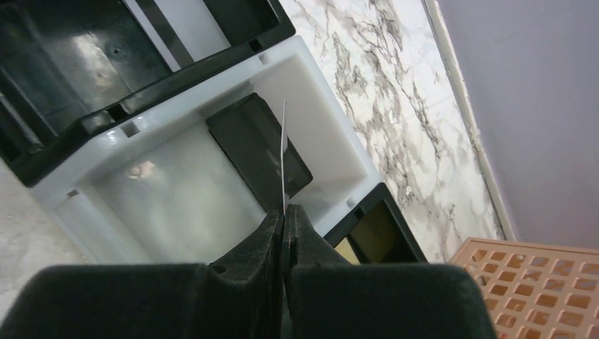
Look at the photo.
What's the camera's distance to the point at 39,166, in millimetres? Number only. 158
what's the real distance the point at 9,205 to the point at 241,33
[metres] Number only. 0.194
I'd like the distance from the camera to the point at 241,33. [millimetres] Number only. 244
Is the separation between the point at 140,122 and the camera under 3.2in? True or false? false
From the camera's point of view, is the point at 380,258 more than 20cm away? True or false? true
